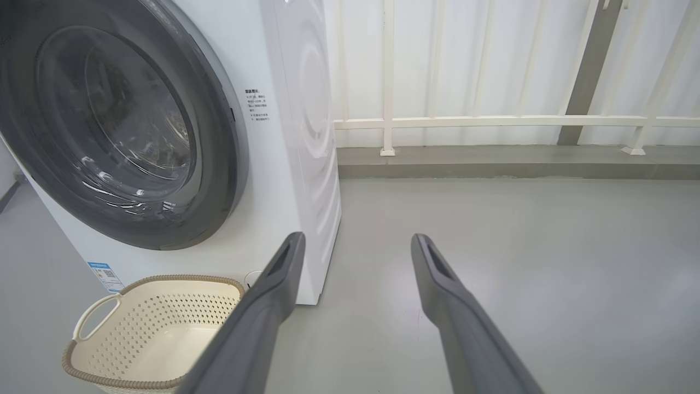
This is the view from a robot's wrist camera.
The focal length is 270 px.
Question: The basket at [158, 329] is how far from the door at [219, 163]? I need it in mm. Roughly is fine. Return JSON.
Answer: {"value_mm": 442}

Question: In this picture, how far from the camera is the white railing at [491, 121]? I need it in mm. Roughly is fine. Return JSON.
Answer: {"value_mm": 1097}

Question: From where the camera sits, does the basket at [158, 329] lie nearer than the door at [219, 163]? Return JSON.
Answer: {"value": false}

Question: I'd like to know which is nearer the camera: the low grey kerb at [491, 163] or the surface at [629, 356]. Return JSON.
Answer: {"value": "surface at [629, 356]"}

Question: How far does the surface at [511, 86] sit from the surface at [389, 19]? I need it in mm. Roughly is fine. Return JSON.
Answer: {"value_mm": 563}

